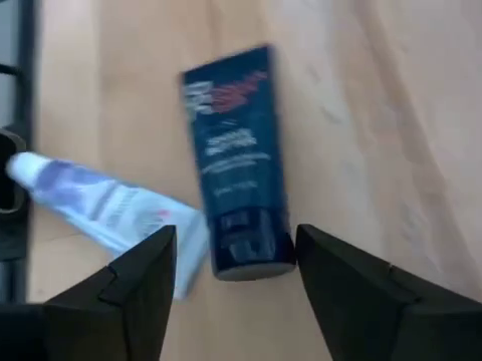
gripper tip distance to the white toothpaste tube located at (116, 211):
5.5 cm
